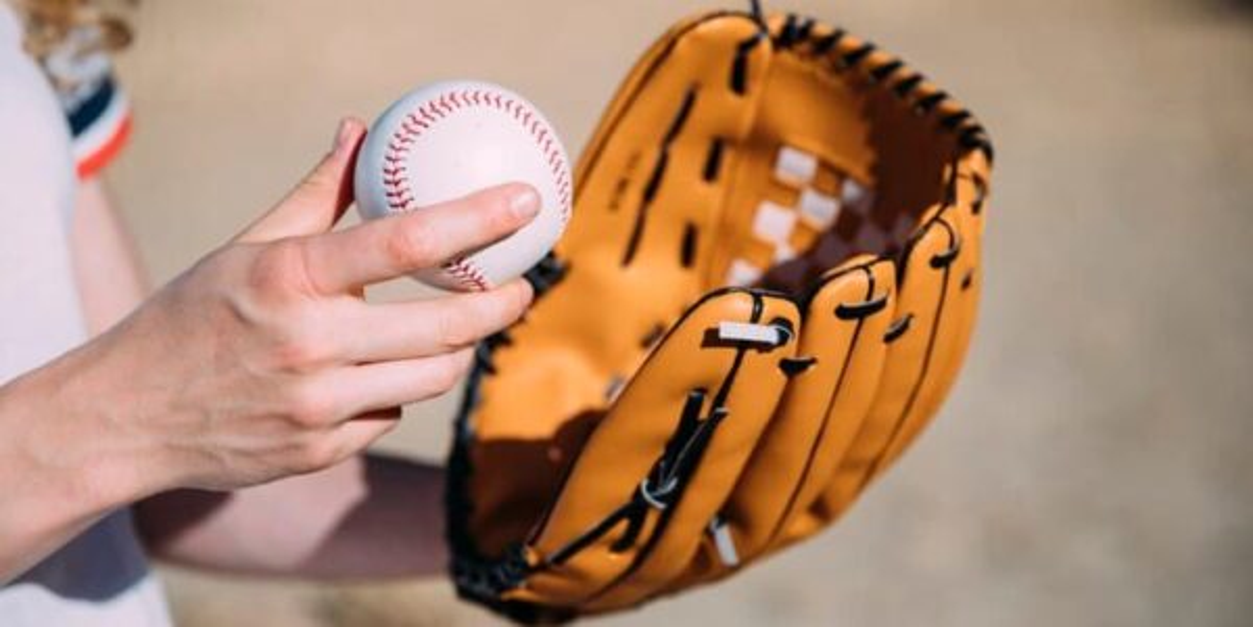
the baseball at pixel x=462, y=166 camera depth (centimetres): 79.8
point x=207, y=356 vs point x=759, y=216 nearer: point x=207, y=356
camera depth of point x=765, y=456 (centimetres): 84.1
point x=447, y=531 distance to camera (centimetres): 94.5
